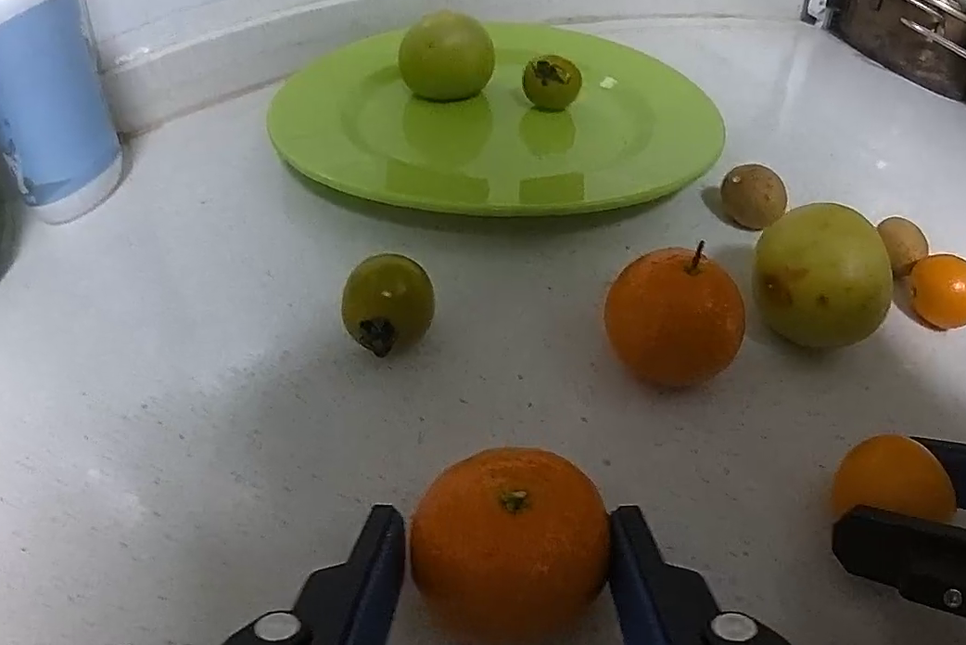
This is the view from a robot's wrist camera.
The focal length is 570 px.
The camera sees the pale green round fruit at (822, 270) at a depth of 15.0 centimeters.
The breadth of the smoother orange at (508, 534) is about 3.9 centimeters.
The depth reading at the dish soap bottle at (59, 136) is 18.5 centimeters.
